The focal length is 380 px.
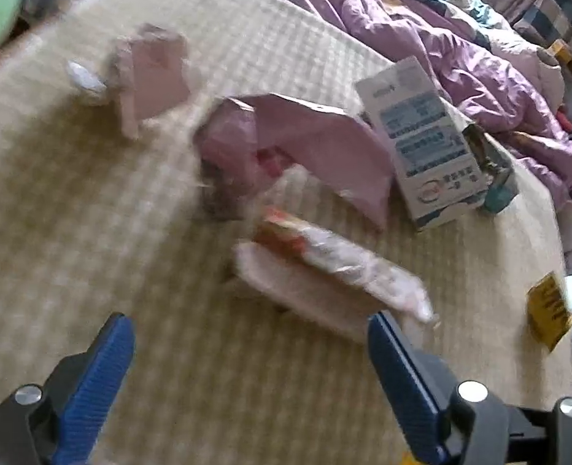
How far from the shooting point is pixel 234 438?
142 mm

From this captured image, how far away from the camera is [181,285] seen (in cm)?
15.9

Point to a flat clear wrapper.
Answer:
(329, 269)

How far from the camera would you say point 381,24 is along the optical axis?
89.0 centimetres

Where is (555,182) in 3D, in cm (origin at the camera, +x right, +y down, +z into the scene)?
(80.9, -13.8, 90.9)

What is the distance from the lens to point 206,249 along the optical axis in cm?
17.2

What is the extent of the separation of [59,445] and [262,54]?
10.49 inches

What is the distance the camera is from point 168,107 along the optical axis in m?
0.184

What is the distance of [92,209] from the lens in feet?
0.505

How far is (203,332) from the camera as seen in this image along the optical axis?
156 millimetres

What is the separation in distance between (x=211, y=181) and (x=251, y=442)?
0.116 meters

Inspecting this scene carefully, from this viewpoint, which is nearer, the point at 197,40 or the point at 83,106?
the point at 83,106

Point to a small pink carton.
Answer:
[151,79]

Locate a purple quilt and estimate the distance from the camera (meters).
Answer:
(439, 36), 0.954 meters

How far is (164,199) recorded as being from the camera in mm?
172

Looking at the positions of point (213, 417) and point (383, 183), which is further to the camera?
point (383, 183)

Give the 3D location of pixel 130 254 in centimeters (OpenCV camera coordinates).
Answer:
(-6.7, 1.0, 15.4)

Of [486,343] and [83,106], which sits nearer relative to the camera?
[83,106]

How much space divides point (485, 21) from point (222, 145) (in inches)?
72.59

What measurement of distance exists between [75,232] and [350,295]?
123mm
